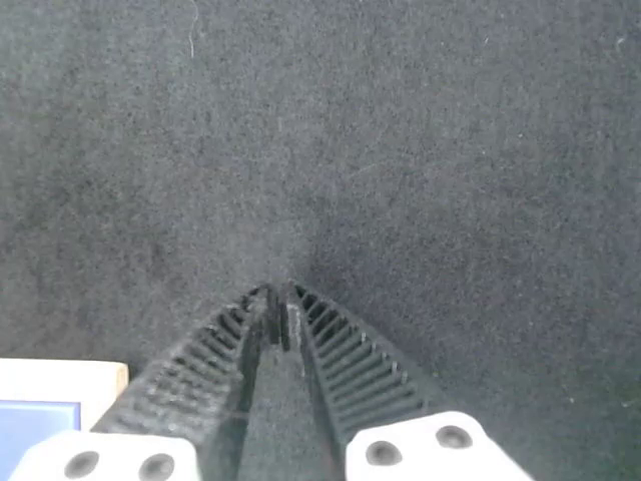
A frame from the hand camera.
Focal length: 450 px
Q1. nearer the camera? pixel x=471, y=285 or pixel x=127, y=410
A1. Pixel x=127, y=410.

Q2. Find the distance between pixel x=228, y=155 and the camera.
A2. About 0.140 m.

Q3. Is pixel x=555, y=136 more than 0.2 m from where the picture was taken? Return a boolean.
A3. False

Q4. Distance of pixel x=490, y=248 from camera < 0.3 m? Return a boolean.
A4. True

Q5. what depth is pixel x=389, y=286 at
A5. About 0.139 m.

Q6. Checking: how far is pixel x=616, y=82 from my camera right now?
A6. About 0.135 m.

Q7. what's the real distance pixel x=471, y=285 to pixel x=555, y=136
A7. About 0.051 m.

